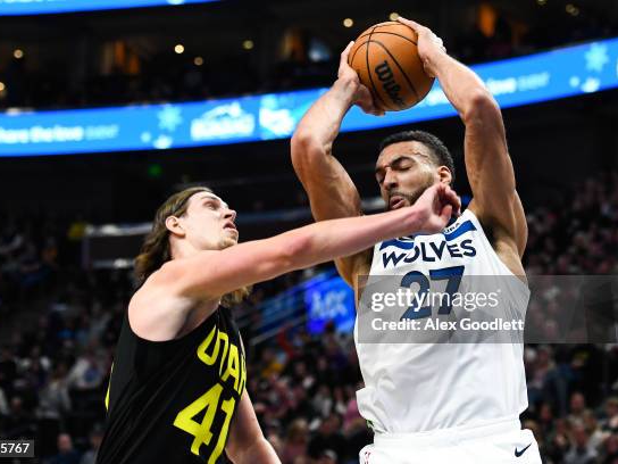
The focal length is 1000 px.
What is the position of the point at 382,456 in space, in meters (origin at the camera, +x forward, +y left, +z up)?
(3.79, -0.28, -0.85)

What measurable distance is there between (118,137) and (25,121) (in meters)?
2.30

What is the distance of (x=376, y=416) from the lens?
3.88 meters

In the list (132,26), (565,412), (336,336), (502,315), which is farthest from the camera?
(132,26)

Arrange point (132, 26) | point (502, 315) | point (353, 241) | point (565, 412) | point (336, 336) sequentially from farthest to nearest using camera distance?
point (132, 26) → point (336, 336) → point (565, 412) → point (502, 315) → point (353, 241)

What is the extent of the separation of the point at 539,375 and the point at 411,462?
7461 mm

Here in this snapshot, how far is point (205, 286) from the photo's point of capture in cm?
343

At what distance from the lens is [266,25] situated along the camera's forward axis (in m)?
24.8

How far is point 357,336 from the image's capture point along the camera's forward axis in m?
4.02

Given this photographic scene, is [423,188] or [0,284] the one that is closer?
[423,188]

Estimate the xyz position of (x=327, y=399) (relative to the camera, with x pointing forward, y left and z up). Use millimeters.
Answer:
(12082, -225, -2015)

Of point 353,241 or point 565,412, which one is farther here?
point 565,412

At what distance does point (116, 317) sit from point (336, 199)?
46.2 feet

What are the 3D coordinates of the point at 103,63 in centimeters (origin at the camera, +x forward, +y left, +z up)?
(2582, 529, 435)

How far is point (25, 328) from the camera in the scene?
20190 mm

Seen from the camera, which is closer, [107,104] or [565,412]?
[565,412]

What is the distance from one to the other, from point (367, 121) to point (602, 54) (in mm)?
5018

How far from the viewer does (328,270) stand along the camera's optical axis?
58.0 ft

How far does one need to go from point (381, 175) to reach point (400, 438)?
3.52 feet

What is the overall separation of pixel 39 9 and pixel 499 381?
70.4 ft

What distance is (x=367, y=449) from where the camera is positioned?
3.89 meters

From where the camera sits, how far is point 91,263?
71.5ft

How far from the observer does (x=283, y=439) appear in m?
11.0
